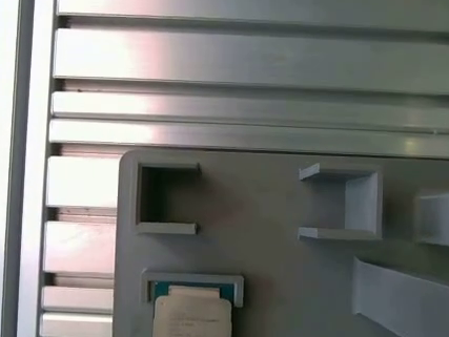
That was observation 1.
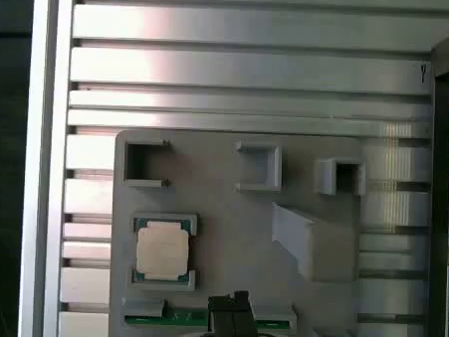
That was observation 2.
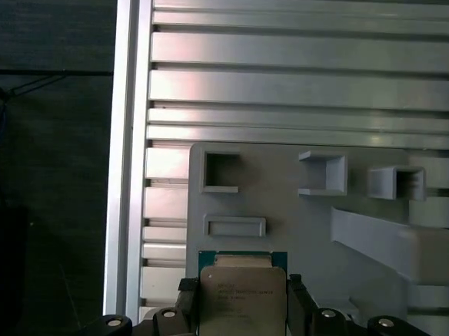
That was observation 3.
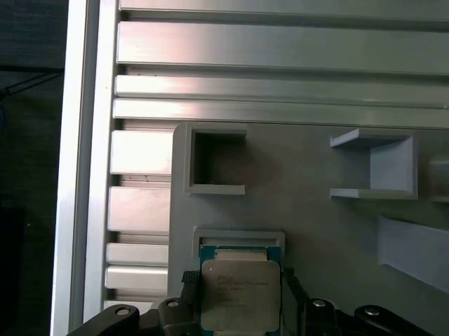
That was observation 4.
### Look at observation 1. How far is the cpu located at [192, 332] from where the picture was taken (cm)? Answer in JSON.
{"answer_cm": 22.2}

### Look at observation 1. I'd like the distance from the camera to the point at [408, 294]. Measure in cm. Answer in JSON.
{"answer_cm": 18.8}

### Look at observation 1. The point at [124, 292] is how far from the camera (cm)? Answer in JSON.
{"answer_cm": 23.8}

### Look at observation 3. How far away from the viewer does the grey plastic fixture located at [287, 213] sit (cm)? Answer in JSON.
{"answer_cm": 29.8}

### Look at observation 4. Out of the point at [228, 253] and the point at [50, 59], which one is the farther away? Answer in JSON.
{"answer": "point at [50, 59]"}

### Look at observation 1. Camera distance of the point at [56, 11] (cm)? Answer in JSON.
{"answer_cm": 26.2}

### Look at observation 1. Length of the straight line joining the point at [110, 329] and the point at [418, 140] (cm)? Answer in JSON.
{"answer_cm": 22.1}

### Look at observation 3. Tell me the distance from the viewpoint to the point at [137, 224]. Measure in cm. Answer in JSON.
{"answer_cm": 30.5}

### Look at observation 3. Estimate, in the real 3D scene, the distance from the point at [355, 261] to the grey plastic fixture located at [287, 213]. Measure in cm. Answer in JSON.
{"answer_cm": 8.1}

